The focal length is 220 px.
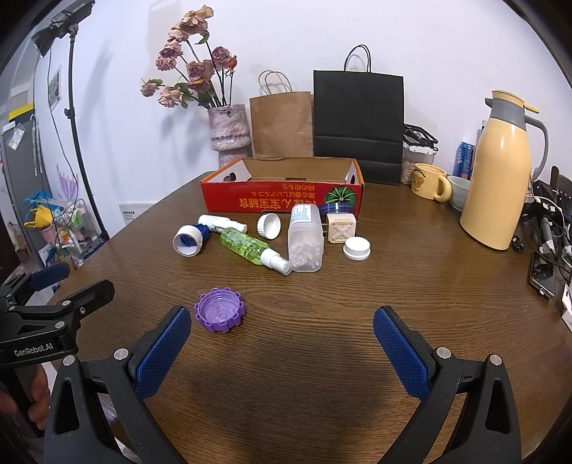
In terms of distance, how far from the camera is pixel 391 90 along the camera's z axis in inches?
16.61

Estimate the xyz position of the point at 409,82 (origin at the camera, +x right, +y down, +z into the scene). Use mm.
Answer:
(394, -497, 460)

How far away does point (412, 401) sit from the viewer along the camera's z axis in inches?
5.13

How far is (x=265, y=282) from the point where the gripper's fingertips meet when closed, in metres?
0.15

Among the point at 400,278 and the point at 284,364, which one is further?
the point at 400,278

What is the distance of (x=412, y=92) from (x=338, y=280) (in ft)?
2.14

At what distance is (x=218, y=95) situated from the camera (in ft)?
2.09

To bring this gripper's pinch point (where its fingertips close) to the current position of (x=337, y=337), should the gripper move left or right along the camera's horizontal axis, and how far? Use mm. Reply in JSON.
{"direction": "right", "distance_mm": 54}

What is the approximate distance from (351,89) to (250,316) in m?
0.58

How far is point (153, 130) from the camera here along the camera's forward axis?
76.4 centimetres

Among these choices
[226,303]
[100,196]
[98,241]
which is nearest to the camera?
[226,303]

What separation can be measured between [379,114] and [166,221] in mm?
600

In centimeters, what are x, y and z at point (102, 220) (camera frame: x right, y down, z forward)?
(-134.8, -16.1, 123.1)

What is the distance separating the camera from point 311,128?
58.6cm

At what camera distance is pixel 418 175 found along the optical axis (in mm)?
472

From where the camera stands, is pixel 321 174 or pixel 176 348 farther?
pixel 321 174

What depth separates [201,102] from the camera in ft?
1.81

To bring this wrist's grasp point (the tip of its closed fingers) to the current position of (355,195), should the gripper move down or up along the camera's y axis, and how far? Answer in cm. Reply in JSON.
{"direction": "up", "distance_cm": 12.1}

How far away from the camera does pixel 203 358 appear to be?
18.7 cm

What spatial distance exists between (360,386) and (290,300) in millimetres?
126

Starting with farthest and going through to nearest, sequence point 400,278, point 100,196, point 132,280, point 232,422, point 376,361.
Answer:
point 100,196
point 132,280
point 400,278
point 376,361
point 232,422

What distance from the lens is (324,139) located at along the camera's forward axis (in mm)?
553

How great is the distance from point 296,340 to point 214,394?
9.7 cm

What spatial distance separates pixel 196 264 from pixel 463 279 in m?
0.40

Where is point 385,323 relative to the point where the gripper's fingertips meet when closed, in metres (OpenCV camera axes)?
(0.048, 0.002, -0.038)

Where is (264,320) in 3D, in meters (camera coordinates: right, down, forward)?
(-0.020, 0.085, 0.227)

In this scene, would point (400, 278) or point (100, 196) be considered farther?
point (100, 196)
